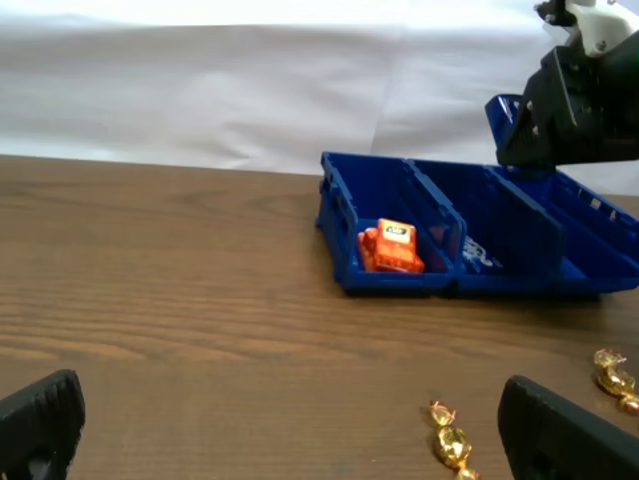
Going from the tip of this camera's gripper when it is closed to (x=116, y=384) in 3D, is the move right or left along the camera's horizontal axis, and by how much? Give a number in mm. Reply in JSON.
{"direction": "left", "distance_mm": 130}

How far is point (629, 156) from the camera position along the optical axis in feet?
1.074

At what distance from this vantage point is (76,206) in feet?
1.516

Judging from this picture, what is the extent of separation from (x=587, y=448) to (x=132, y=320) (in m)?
0.326

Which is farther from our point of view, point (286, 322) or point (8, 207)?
point (8, 207)

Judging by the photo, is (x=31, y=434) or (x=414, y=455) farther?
(x=414, y=455)

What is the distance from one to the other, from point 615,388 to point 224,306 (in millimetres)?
314

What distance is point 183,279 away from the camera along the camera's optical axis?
38.6cm

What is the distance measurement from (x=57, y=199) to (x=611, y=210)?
1.959ft

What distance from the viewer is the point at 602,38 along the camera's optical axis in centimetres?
31.8

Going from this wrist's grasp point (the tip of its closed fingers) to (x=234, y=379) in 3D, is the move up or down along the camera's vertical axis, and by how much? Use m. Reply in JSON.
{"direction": "down", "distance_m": 0.063}

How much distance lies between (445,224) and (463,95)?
0.910 ft

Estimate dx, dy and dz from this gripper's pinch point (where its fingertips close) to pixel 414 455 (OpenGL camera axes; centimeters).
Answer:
(6.8, -10.0, -18.2)

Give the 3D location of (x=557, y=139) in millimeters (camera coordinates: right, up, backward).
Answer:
(172, 73, -329)

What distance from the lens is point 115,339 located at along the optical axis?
31.3 centimetres

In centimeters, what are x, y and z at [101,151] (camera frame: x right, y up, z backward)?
(-29.4, 12.0, -55.8)

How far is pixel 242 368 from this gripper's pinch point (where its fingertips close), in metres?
0.228

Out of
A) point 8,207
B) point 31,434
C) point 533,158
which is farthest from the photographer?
point 8,207

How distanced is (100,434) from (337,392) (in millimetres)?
157

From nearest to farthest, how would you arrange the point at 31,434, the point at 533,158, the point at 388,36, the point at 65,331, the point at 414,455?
the point at 31,434, the point at 414,455, the point at 65,331, the point at 533,158, the point at 388,36

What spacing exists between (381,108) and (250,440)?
0.458 meters

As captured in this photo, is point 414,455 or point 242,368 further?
point 242,368

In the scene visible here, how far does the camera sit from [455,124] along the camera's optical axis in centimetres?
61.9

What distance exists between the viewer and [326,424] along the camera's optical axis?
0.934 feet

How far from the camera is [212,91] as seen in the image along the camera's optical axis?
0.540m

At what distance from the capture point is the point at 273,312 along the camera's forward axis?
1.210 ft

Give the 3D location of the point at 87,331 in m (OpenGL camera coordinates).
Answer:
(-0.178, -0.070, -0.315)
